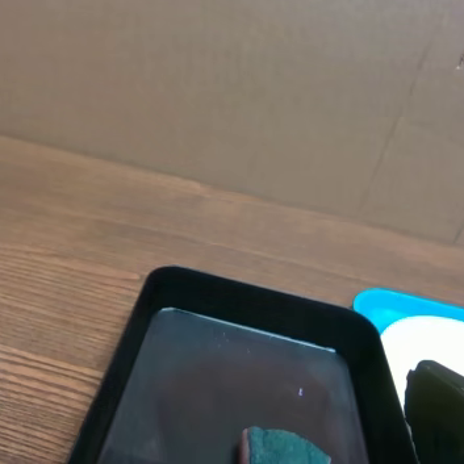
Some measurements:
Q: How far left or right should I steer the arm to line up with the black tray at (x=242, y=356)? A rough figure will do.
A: Right: 3 centimetres
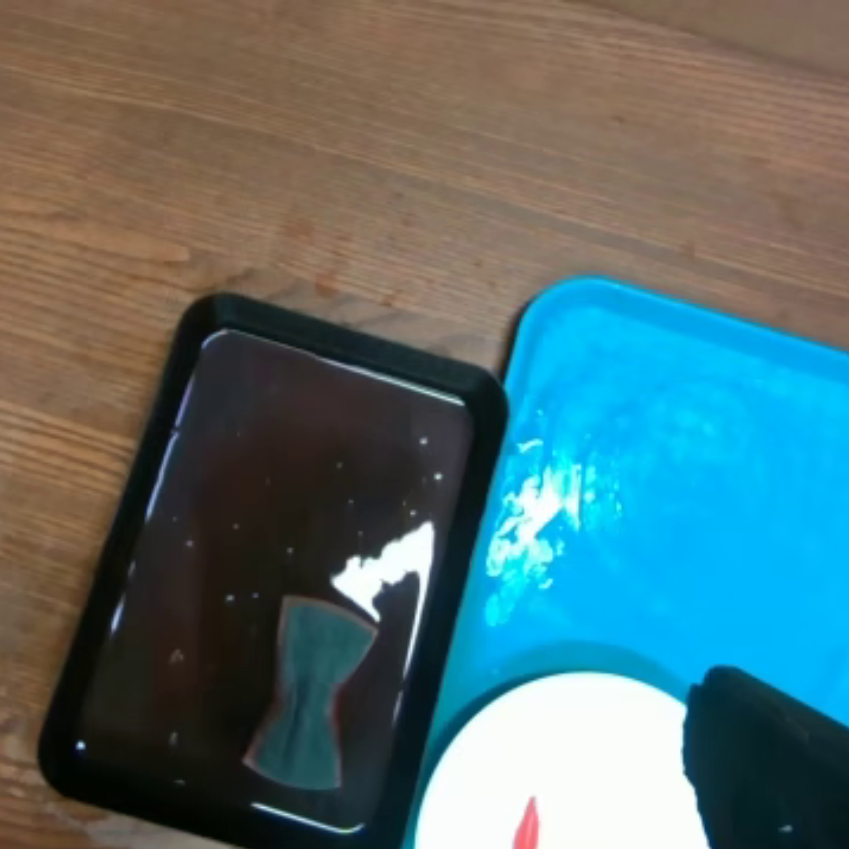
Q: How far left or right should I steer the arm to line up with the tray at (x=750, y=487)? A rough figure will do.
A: Right: 26 centimetres
